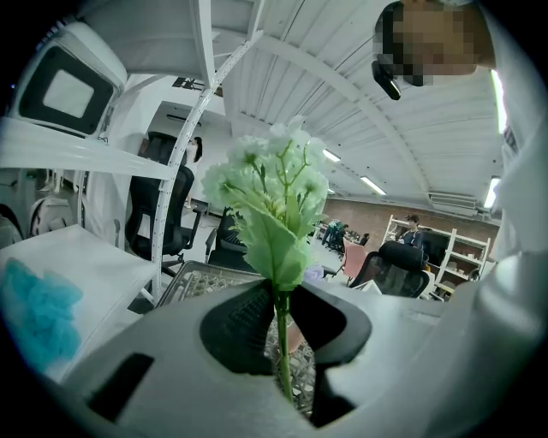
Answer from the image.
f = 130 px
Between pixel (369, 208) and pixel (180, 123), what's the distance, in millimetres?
6626 millimetres.
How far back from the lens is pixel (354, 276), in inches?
71.3 inches.
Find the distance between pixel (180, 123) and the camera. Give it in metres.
2.797 metres.
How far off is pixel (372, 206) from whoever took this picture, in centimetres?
389.7 centimetres.
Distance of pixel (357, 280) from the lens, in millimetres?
893 millimetres.
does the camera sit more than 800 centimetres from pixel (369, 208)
No.
